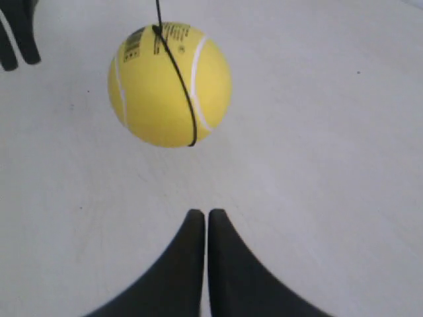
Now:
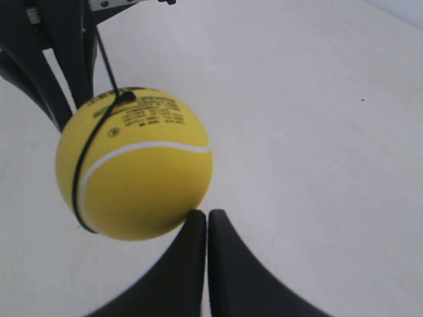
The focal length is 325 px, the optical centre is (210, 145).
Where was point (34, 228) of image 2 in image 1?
[34, 210]
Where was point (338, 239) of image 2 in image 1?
[341, 205]
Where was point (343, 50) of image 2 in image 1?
[334, 30]
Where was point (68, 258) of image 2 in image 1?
[70, 238]
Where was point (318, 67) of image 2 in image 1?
[311, 46]
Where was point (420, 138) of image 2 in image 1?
[415, 108]
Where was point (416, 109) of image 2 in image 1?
[409, 81]
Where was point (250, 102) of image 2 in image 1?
[245, 82]
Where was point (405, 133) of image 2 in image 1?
[400, 104]
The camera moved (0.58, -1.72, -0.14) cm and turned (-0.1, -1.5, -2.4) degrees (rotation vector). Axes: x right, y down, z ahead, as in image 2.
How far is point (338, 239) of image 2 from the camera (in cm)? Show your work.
In image 1: (341, 205)
Lens distortion: small
Without the rotation = (341, 205) rotated by (0.1, 1.5, 2.4) degrees = (348, 211)
Shift in y = 211 - 239 = -28 px
Pixels from centre = 211 - 145 = 66 px
Depth = (focal length · move down - pixels from centre · move ahead) / shift = (325 · (-1.72) - 66 · (-0.14)) / (-28) = (-559 - (-9.24)) / (-28) = -549.76 / (-28) = 19.6 cm
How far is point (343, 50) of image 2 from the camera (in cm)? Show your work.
In image 1: (334, 30)
Lens distortion: small
Without the rotation = (334, 30) rotated by (0.1, 1.5, 2.4) degrees = (349, 34)
Shift in y = 34 - 50 = -16 px
Pixels from centre = 34 - 145 = -111 px
Depth = (focal length · move down - pixels from centre · move ahead) / shift = (325 · (-1.72) - (-111) · (-0.14)) / (-16) = (-559 - 15.54) / (-16) = -574.54 / (-16) = 35.9 cm
